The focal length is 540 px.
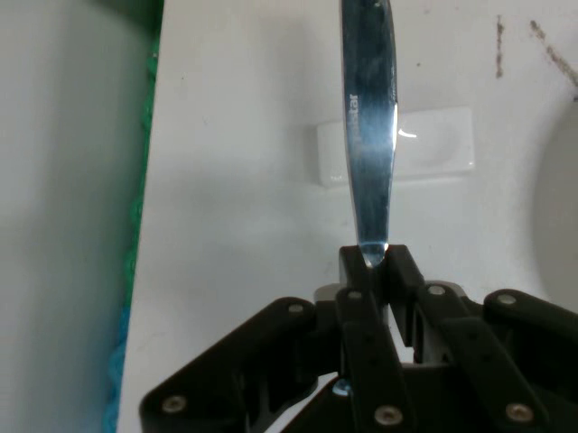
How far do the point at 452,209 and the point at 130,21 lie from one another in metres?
0.38

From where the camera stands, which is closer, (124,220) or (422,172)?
(422,172)

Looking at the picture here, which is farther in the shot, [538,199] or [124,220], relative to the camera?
[124,220]

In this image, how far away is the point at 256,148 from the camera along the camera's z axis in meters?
0.30

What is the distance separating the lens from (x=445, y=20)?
274 mm

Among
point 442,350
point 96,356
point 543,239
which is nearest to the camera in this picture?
point 442,350

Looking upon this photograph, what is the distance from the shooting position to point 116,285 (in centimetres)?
53.7

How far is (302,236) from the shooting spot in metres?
0.29

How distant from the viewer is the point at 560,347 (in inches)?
5.05

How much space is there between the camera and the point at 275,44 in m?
0.30

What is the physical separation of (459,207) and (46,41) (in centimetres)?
33.8

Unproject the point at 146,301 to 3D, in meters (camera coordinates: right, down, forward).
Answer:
(-0.081, 0.049, 0.311)

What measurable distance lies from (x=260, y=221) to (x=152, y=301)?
0.08 metres

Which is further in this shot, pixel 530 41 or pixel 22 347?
pixel 22 347

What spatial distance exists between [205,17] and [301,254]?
14.3 centimetres

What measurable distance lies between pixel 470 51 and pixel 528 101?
0.04 m

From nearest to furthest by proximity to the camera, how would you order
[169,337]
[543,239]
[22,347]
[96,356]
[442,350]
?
1. [442,350]
2. [543,239]
3. [169,337]
4. [22,347]
5. [96,356]

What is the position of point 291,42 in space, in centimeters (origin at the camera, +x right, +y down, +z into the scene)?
(0.1, -9.3, 29.4)

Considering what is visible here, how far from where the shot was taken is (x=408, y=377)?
0.11m

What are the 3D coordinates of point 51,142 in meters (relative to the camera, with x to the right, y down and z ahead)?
(-0.189, -0.059, 0.437)

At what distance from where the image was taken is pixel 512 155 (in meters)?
0.26

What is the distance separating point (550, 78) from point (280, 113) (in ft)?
0.44

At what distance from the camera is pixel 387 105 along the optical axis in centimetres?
18.0
